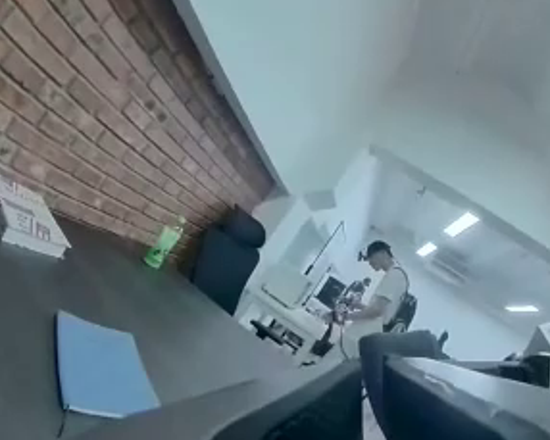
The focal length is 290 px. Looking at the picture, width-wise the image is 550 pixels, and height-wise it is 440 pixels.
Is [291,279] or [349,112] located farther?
[291,279]

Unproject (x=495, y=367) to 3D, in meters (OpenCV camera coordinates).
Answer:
(0.171, 0.127, 0.177)

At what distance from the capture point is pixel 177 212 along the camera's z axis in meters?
1.360

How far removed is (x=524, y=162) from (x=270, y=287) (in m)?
2.194

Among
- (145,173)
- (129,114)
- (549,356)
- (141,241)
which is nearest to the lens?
(549,356)

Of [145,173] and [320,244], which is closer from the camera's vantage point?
[145,173]

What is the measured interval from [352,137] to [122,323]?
1860mm

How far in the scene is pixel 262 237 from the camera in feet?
5.921

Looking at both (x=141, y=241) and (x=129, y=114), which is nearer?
(x=129, y=114)

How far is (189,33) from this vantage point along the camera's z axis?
86.3cm

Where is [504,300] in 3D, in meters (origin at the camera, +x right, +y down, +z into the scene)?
(4.378, 1.665, 4.396)

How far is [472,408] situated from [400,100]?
2.449 m

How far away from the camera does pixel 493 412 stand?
51 mm

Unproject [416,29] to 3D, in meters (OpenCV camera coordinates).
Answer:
(1.047, -1.574, 1.905)

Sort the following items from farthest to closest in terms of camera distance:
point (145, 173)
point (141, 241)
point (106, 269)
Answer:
point (141, 241) → point (145, 173) → point (106, 269)

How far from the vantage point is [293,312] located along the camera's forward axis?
2084 millimetres

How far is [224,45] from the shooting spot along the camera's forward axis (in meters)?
0.836

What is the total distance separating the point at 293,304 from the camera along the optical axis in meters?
2.099

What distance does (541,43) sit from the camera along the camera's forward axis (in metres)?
1.235

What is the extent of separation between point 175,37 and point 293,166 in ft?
3.366

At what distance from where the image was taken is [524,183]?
5.331 feet

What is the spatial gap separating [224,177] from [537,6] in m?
2.164

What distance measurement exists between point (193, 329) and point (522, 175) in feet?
7.555
